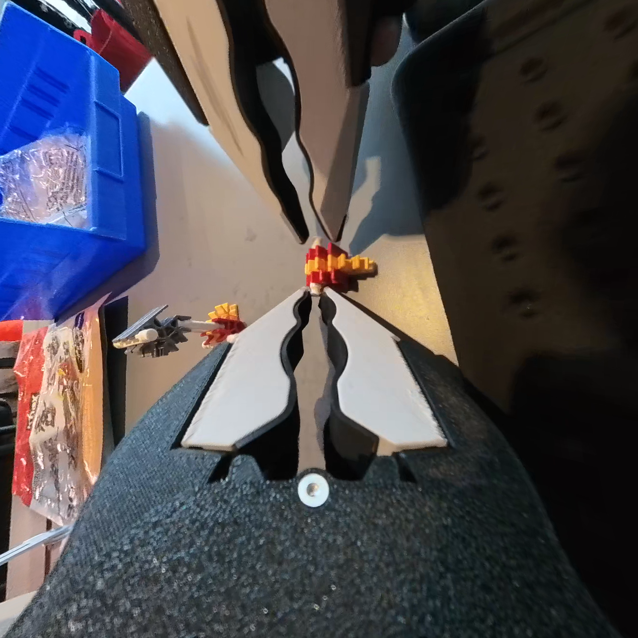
[request] depth from camera for the blue bin located at column 62, row 165
(Unit: mm) A rough figure will do.
[reply] 282 mm
[request] Depth to the point at column 202, row 265, please. (Unit: mm) A rough figure will do.
[reply] 227 mm
[request] So how far away from us is the grey table located at column 214, row 207 in this picture? (Unit: mm) A rough figure will do.
[reply] 226 mm
[request] Check if the black dimpled mat located at column 535, row 207 is closer to camera than the printed plastic bag located at column 58, row 397.
[reply] yes
